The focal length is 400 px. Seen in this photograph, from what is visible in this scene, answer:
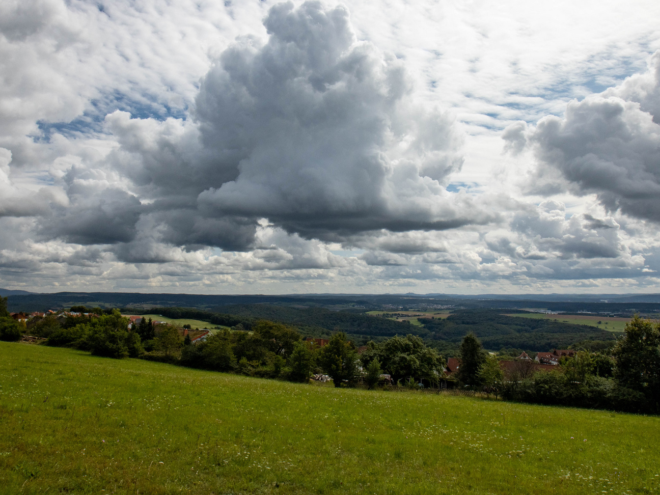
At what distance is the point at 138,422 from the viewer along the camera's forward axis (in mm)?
12789

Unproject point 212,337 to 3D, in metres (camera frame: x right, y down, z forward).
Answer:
(-19.52, 15.12, 64.67)

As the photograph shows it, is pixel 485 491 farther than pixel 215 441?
No

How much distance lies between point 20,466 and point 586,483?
13.6 metres

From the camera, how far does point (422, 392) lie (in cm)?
3934

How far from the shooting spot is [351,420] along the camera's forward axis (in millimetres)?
16341

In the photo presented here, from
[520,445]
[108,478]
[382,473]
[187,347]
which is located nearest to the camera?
[108,478]

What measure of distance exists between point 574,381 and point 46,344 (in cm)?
8437

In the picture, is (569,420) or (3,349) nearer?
(569,420)

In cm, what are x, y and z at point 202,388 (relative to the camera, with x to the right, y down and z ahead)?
(-696, 772, 2126)

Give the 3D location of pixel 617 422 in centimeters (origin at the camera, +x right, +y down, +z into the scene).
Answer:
(1451, 897, 2091)

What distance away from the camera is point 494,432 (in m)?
15.9

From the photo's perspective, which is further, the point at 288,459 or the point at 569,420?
the point at 569,420

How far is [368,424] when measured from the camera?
15.8m

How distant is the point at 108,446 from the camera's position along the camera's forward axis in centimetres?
1038

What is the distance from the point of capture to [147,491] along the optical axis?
314 inches

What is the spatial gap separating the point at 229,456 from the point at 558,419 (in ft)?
55.3

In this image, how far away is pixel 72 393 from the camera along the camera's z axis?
15.9 metres

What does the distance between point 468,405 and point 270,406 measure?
497 inches

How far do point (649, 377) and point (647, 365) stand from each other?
996 millimetres

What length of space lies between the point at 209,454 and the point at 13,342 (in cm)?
6198

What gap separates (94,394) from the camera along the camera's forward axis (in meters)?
16.3

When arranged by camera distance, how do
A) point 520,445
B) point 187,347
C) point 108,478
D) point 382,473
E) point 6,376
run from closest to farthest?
point 108,478 → point 382,473 → point 520,445 → point 6,376 → point 187,347
